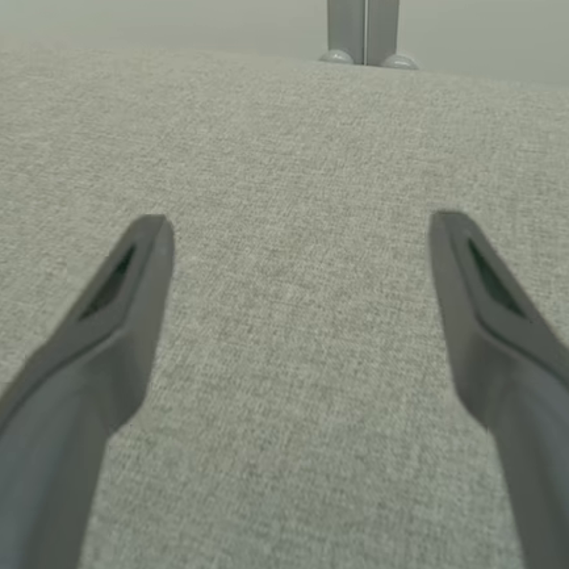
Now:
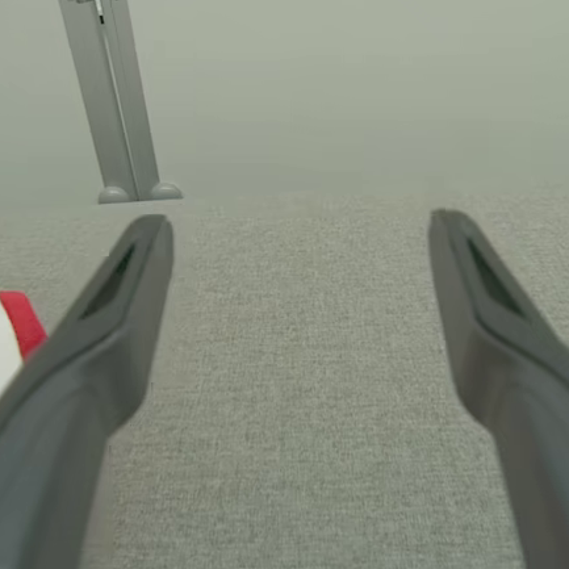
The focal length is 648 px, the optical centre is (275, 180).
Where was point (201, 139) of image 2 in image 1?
[464, 5]
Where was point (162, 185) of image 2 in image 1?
[396, 57]
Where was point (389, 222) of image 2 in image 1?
out of view
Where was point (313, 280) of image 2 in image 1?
out of view
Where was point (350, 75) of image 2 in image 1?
out of view
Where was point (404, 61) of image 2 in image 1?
out of view
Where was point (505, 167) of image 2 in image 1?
out of view
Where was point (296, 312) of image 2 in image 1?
out of view
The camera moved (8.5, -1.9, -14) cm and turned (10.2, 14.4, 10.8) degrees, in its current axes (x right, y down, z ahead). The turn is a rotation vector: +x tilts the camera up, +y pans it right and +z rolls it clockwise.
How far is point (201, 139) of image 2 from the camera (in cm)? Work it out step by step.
Match in image 1: (464, 5)
Lens distortion: small
Corrected for the turn = (464, 5) rotated by (-10.2, -14.4, -10.8) degrees = (270, 113)
Parallax in x = 270 - 201 = 69 px
Pixels from centre = 270 - 275 = -5 px
Depth = (focal length * move right - pixels from centre * move ahead) / parallax = (648 * 8.5 - (-5) * (-14)) / 69 = (5508 - 70) / 69 = 5438 / 69 = 78.8 cm
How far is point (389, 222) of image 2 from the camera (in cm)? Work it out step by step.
Match in image 1: out of view, so can't triangulate
Depth by eye ≈ 42.0 cm
